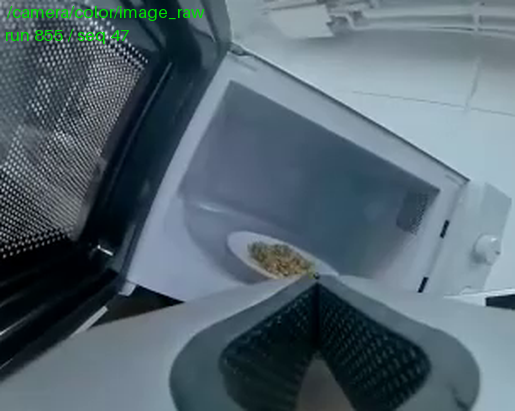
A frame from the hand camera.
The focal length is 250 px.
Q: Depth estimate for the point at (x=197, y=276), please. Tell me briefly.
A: About 0.254 meters.
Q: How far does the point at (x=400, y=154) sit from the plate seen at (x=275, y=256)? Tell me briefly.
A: Just about 0.195 meters.
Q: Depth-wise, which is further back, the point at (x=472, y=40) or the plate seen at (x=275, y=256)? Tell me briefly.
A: The point at (x=472, y=40) is further.
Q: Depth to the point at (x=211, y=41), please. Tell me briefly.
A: It's roughly 0.158 meters from the lens.
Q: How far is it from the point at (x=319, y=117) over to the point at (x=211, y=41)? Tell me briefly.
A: Roughly 0.125 meters in a straight line.
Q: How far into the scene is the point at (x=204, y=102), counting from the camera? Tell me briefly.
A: About 0.216 meters from the camera.
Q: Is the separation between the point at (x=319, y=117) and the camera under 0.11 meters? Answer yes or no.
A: no
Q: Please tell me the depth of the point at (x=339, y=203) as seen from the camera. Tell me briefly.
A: 0.462 meters or so.
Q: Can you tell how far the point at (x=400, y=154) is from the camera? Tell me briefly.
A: Looks like 0.251 meters.
